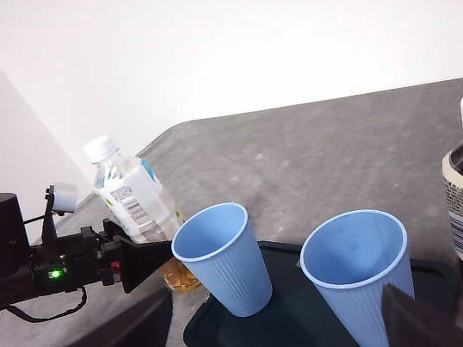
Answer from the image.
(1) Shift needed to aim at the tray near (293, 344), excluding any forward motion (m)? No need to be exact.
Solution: Right: 0.02 m, then down: 0.19 m
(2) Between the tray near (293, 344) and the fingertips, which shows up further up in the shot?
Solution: The fingertips
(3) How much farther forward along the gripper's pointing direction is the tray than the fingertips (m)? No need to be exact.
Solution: 0.19 m
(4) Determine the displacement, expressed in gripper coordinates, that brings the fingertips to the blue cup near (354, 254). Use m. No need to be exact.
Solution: Right: 0.07 m, then down: 0.09 m, then forward: 0.20 m
